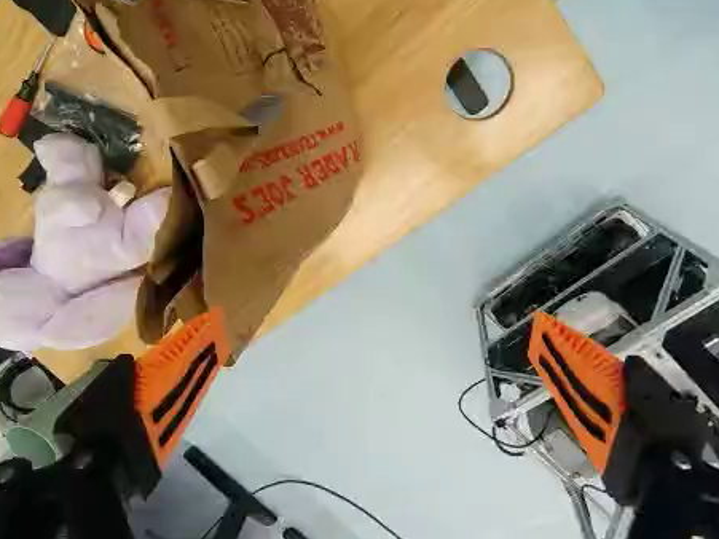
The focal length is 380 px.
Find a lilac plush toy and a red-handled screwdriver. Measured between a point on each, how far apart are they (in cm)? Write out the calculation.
Lilac plush toy: pixel (56, 287), depth ~ 50.3 cm
Red-handled screwdriver: pixel (15, 115), depth ~ 53.2 cm
Difference across the image ~ 25.8 cm
Depth difference = 53.2 - 50.3 = 2.9 cm
Straight-line distance = sqrt(difference across the image**2 + depth difference**2) = sqrt(25.8**2 + 2.9**2) = 26.0 cm
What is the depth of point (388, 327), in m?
1.46
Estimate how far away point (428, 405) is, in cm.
157.6
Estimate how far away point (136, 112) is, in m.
0.53
